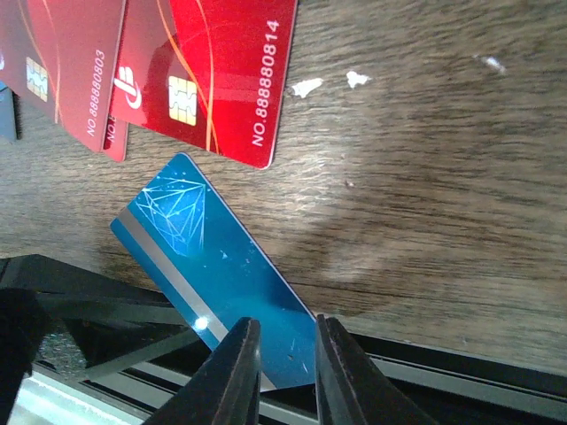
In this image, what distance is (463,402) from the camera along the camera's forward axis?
10.3cm

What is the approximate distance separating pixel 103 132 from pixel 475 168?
100 mm

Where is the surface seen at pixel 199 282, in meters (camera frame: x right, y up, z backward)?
(-0.028, -0.024, -0.119)

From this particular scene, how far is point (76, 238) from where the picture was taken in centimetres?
14.4

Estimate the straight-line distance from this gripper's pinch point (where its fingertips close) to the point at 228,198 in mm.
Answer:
42

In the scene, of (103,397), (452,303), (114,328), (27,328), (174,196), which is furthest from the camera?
(103,397)

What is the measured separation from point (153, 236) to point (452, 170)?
0.095 m

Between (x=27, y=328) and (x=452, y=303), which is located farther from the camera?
(x=27, y=328)

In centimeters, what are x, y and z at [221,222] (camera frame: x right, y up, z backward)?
(-1.8, -0.3, -10.2)

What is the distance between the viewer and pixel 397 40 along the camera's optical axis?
6.2 cm

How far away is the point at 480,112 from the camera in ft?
0.202

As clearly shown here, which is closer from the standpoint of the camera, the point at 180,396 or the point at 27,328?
the point at 180,396

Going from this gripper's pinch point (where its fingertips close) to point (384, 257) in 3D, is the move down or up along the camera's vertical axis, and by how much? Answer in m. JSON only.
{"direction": "up", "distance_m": 0.024}

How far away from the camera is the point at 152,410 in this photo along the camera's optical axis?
0.627 feet

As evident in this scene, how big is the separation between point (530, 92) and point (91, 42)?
3.94 inches

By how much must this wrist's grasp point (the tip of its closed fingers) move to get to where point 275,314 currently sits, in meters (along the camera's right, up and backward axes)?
(-0.004, 0.002, -0.015)

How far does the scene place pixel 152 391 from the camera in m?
0.176

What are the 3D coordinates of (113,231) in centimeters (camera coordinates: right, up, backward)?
(-6.3, -0.7, -12.8)

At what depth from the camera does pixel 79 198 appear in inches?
5.08

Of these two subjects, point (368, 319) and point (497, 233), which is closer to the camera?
point (497, 233)

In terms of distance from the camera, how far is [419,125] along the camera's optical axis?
6.7cm

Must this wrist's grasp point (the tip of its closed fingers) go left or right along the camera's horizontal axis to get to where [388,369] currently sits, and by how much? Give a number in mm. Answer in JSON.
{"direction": "right", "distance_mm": 32}

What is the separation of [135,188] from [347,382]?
0.286ft

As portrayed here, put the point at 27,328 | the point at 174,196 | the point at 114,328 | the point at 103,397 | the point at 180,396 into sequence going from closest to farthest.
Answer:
the point at 180,396
the point at 174,196
the point at 27,328
the point at 114,328
the point at 103,397

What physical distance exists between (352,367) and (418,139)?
1.81 inches

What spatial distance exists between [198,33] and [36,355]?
5.53 inches

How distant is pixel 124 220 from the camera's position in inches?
4.82
